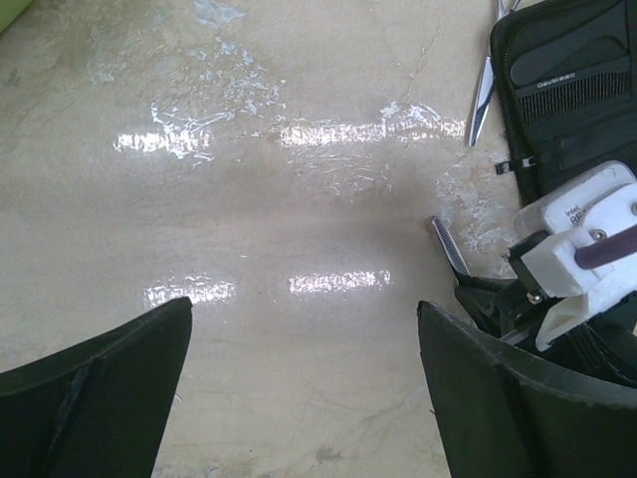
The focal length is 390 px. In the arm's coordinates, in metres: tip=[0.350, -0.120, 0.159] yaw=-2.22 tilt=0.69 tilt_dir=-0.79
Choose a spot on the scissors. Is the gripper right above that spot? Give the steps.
Scissors: at (488, 77)
Where the gripper would land: (289, 243)
Offset right in the image ≈ 0.146 m
Offset up in the image ≈ 0.122 m
Image right, in the arm's axes = (cos(yaw), sin(yaw)) = (cos(-2.22), sin(-2.22)) = (-0.605, -0.797)
Image up, in the arm's axes = (-sin(yaw), cos(yaw)) = (0.797, -0.605)
Move = offset right × image right + offset up × image up = 0.146 × (-0.605, -0.797) + 0.122 × (0.797, -0.605) = (0.009, -0.190) m
Goal = tip + move = (0.350, -0.120) + (0.009, -0.190) = (0.359, -0.310) m
Length of the move = √(0.009² + (-0.190)²) = 0.190 m
Lined up (within 0.02 m)? 0.190 ≥ 0.02, so no
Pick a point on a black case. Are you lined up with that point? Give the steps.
Black case: at (567, 94)
Where the gripper would land: (289, 243)
Offset right in the image ≈ 0.205 m
Offset up in the image ≈ 0.110 m
Image right, in the arm's axes = (cos(yaw), sin(yaw)) = (cos(-2.22), sin(-2.22)) = (-0.605, -0.797)
Image up, in the arm's axes = (-sin(yaw), cos(yaw)) = (0.797, -0.605)
Move = offset right × image right + offset up × image up = 0.205 × (-0.605, -0.797) + 0.110 × (0.797, -0.605) = (-0.036, -0.230) m
Goal = tip + move = (0.350, -0.120) + (-0.036, -0.230) = (0.314, -0.350) m
Length of the move = √((-0.036)² + (-0.230)²) = 0.233 m
Lined up (within 0.02 m)? 0.233 ≥ 0.02, so no
